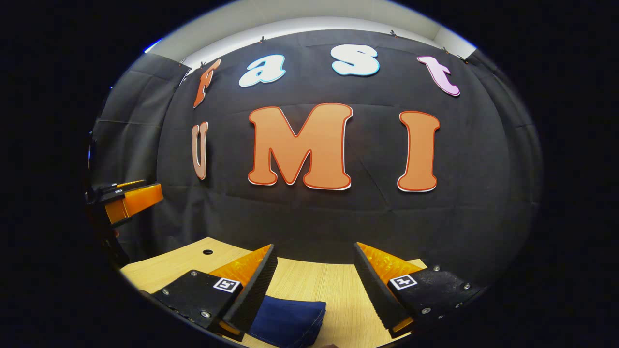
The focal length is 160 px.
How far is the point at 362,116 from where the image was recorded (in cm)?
39.9

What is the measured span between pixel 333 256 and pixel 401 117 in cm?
59.3

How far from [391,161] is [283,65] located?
0.522m

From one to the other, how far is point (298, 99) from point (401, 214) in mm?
530

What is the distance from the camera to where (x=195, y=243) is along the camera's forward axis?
0.560m

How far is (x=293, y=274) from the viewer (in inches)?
18.07

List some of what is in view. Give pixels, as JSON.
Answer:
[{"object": "jeans", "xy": [287, 321]}]

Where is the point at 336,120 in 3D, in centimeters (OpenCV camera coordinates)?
(7.3, -18.8, 41.5)

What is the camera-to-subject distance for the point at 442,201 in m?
0.389

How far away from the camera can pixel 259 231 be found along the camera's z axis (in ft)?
1.805

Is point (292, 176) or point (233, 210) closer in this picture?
point (292, 176)

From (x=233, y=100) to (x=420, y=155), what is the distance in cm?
68.2

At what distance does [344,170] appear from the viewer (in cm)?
43.8

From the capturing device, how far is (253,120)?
46.2 cm

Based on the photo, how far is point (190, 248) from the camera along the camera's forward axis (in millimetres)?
502

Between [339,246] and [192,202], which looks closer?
[339,246]

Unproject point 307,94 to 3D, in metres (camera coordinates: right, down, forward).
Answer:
(-0.010, -0.291, 0.416)
